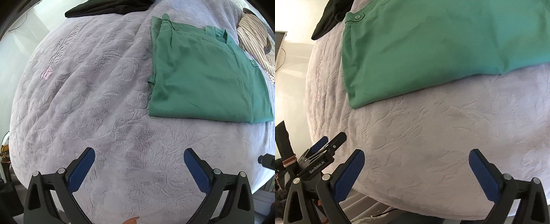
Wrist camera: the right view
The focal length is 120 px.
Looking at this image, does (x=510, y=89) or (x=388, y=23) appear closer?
(x=510, y=89)

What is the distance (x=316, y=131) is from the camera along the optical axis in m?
0.431

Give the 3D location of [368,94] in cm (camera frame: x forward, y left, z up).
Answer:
(23.7, 8.8, 3.4)

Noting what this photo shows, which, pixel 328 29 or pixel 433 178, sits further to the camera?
pixel 328 29

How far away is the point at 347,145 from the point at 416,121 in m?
0.228

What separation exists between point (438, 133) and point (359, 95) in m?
0.180

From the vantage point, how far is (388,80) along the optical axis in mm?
215

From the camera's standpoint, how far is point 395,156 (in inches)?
9.07

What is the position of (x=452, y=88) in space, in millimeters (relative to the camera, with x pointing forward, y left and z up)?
(179, -60, 36)

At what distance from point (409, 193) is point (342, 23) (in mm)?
566

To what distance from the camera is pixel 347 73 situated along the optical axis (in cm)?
26.2

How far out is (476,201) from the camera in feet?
0.482

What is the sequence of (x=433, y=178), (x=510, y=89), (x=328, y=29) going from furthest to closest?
(x=328, y=29) → (x=433, y=178) → (x=510, y=89)

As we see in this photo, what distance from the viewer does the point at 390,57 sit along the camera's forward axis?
0.215 metres

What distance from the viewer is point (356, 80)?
0.254m

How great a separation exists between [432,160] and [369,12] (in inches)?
14.61

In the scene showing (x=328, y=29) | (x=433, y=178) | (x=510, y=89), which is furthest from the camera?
(x=328, y=29)

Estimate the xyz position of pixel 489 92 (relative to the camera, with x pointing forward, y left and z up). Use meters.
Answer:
(0.154, -0.110, 0.028)

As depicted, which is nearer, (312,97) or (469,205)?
(469,205)

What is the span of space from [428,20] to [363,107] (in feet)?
0.721

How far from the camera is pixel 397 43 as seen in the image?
0.685ft

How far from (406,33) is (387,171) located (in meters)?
0.279

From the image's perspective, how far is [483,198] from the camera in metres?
0.143
